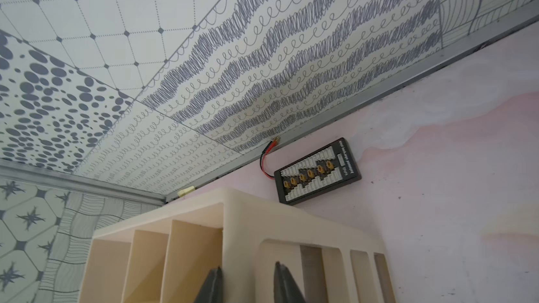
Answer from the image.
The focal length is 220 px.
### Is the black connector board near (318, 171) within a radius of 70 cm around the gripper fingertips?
Yep.

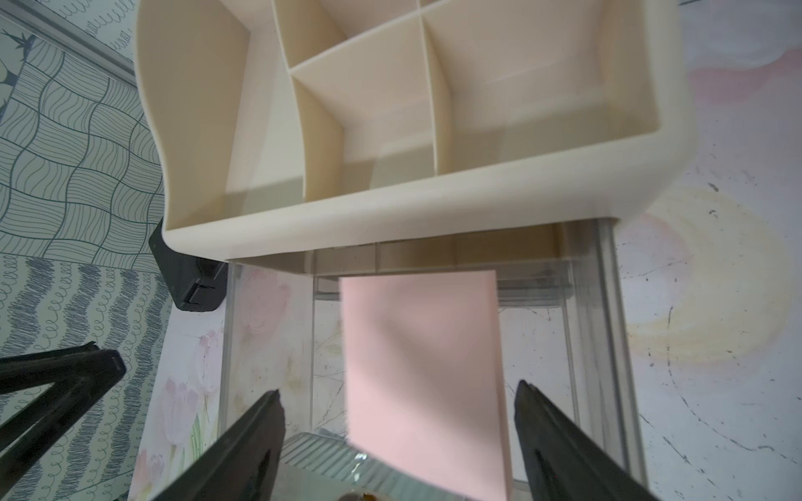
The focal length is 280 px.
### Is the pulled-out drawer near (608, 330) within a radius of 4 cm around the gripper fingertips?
Nope.

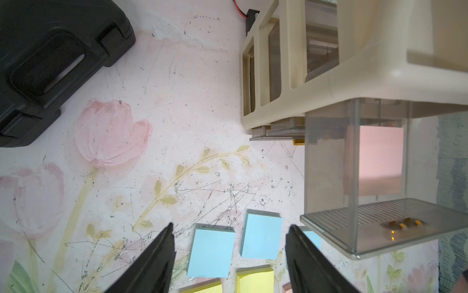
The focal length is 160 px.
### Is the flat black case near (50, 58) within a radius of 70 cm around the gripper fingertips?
Yep.

